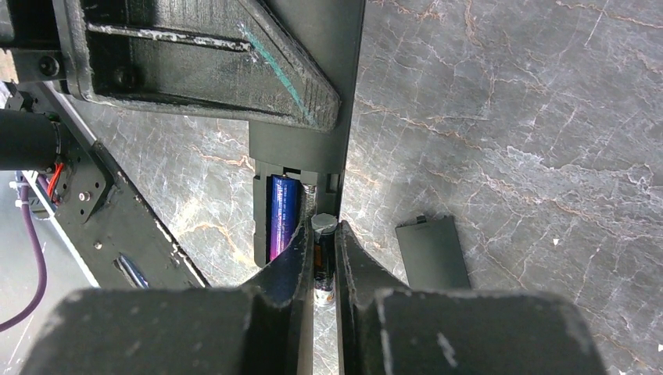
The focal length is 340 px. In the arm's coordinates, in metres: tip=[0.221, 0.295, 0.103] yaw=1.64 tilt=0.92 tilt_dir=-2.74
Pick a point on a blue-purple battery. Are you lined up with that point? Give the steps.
Blue-purple battery: at (284, 185)
Spot straight below the gripper: (381, 208)
Offset right in the picture ≈ -0.010 m
Offset up in the picture ≈ 0.019 m
Picture right, in the arm's axes = (cos(yaw), sin(yaw)) = (cos(1.64), sin(1.64)) = (-0.069, 0.998)
Picture up, in the arm's axes = (-sin(yaw), cos(yaw)) = (-0.998, -0.069)
Move = offset right * picture right + offset up * picture up = -0.010 * (-0.069, 0.998) + 0.019 * (-0.998, -0.069) = (-0.018, -0.011) m
Goal = tip + move = (0.221, 0.295) + (-0.018, -0.011) = (0.203, 0.284) m
Length of the move = sqrt((-0.018)^2 + (-0.011)^2) = 0.021 m
Lined up (within 0.02 m)? 0.021 >= 0.02, so no
